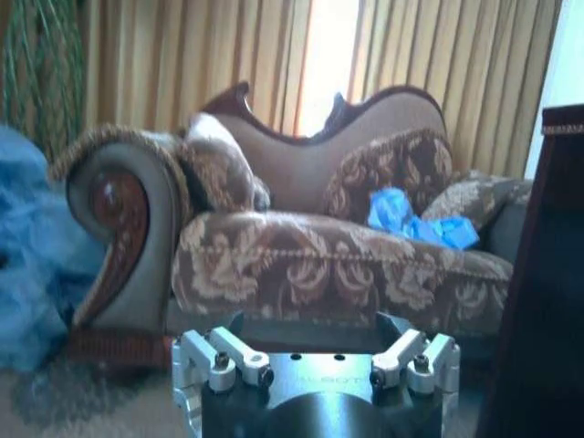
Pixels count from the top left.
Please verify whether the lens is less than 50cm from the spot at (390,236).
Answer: no
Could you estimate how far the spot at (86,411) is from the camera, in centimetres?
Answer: about 85.7cm
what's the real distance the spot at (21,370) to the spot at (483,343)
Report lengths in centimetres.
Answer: about 161.5cm
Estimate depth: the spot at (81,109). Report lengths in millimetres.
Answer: about 2051mm
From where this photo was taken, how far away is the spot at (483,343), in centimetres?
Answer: about 116.0cm
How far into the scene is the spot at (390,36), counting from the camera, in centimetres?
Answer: about 243.3cm
